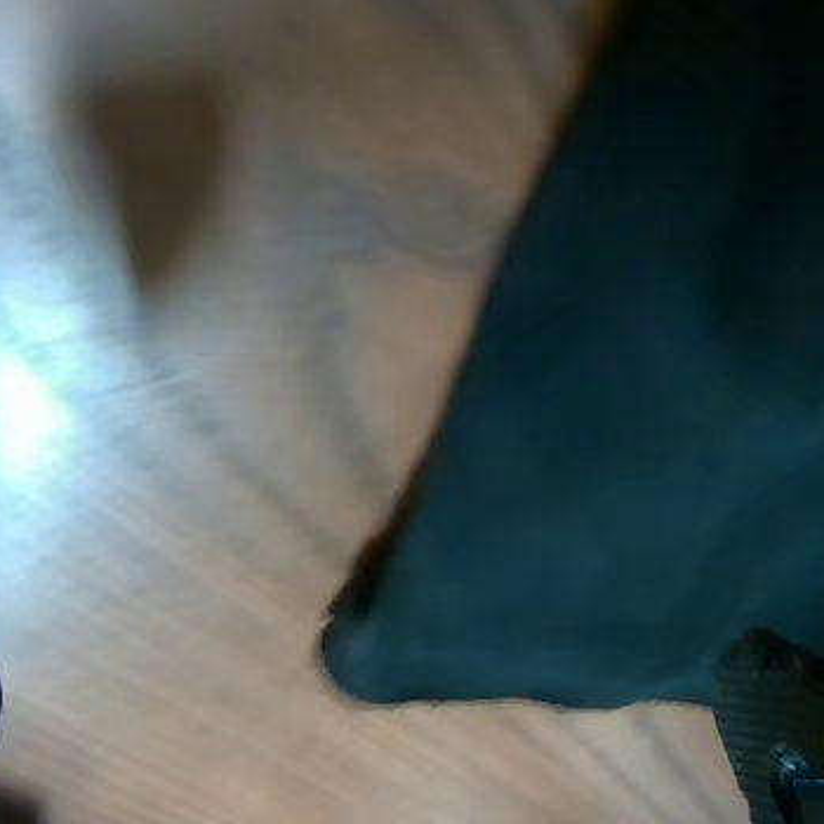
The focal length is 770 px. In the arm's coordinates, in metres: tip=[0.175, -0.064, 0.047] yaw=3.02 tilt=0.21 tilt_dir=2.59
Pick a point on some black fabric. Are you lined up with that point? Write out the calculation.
Black fabric: at (773, 432)
Spot straight below the gripper: (297, 420)
Gap right in the picture ≈ 0.102 m
Gap up in the picture ≈ -0.012 m
Picture right, in the arm's axes = (cos(yaw), sin(yaw)) = (cos(3.02), sin(3.02)) = (-0.993, 0.121)
Picture up, in the arm's axes = (-sin(yaw), cos(yaw)) = (-0.121, -0.993)
Move = gap right * picture right + gap up * picture up = 0.102 * (-0.993, 0.121) + (-0.012) * (-0.121, -0.993) = (-0.100, 0.024) m
Target = tip + move = (0.175, -0.064) + (-0.100, 0.024) = (0.075, -0.040) m
Length of the move = sqrt((-0.100)^2 + 0.024^2) = 0.103 m
Lined up (within 0.02 m)? 0.103 >= 0.02, so no
